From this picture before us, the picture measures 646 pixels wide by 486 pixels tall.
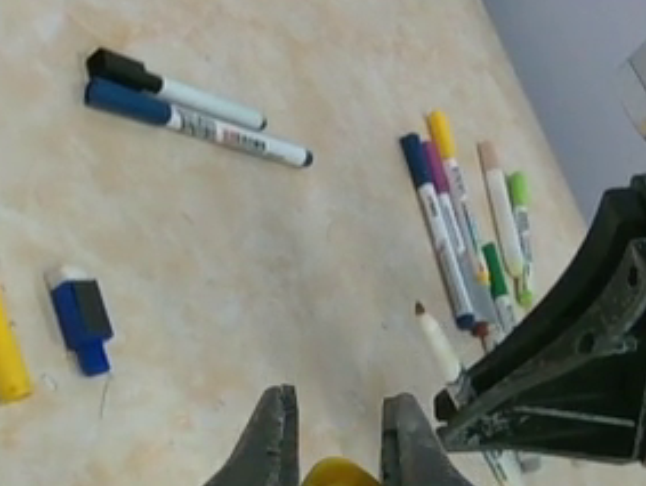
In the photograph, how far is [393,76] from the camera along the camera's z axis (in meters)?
0.640

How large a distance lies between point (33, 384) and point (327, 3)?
39.5 centimetres

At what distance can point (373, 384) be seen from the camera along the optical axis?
0.439 metres

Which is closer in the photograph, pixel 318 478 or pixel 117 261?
pixel 318 478

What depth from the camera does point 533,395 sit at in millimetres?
348

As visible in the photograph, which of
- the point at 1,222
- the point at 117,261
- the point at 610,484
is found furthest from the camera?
the point at 610,484

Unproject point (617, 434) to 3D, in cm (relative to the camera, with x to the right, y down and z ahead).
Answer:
(11.8, 7.7, 35.0)

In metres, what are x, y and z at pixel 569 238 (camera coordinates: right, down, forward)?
(0.213, -0.004, 0.768)

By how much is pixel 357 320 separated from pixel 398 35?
0.302 meters

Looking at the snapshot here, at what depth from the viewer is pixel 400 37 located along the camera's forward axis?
2.243 ft

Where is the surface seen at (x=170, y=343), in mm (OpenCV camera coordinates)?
(-59, 39, 347)

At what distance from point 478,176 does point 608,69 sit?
0.920ft

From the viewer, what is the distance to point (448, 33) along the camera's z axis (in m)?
0.772

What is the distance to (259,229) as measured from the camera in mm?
428

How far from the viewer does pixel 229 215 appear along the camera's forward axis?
0.415 meters

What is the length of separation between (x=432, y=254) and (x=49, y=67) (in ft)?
0.884

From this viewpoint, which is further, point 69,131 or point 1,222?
point 69,131

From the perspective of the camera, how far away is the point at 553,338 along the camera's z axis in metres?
0.346

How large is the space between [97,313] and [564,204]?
572 mm

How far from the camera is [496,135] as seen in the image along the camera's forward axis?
29.41 inches

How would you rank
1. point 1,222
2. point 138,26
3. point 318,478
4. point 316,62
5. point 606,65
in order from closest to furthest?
point 318,478, point 1,222, point 138,26, point 316,62, point 606,65

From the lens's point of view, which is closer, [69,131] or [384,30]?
[69,131]

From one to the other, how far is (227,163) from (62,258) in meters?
0.125
